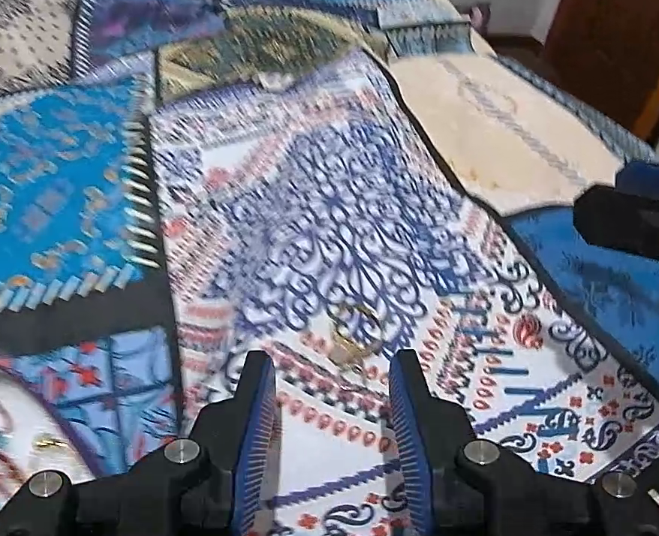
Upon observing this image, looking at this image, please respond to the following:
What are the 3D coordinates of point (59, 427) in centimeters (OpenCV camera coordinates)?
(-9.4, 5.6, 13.4)

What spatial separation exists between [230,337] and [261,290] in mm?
22

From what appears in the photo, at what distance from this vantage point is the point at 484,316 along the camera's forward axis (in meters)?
0.17

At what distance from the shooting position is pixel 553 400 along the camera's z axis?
144 millimetres

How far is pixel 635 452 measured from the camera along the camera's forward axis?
0.391 feet

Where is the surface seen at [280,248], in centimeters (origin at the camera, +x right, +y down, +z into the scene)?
(-2.0, -0.8, 18.3)

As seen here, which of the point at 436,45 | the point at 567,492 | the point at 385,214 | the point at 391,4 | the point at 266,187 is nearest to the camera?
the point at 567,492

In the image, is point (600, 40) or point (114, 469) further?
point (600, 40)

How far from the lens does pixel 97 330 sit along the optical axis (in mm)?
194

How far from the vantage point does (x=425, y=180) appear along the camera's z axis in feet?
0.76

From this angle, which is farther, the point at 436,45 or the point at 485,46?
the point at 485,46

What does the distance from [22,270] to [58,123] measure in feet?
0.49

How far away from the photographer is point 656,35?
4.083 ft

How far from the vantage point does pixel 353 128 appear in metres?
0.23

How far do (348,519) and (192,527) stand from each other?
0.07m

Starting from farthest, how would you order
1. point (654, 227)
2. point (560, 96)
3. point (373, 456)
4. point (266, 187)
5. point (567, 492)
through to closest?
point (560, 96)
point (266, 187)
point (373, 456)
point (654, 227)
point (567, 492)

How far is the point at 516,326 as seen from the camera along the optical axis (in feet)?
0.56

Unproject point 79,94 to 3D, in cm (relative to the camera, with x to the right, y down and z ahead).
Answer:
(-22.2, -15.1, 34.5)

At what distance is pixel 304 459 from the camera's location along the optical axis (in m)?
0.13

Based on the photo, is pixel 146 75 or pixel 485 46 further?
pixel 485 46

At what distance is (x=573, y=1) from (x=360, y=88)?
2081 millimetres

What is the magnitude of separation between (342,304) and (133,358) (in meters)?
0.10

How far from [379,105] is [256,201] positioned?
0.308ft
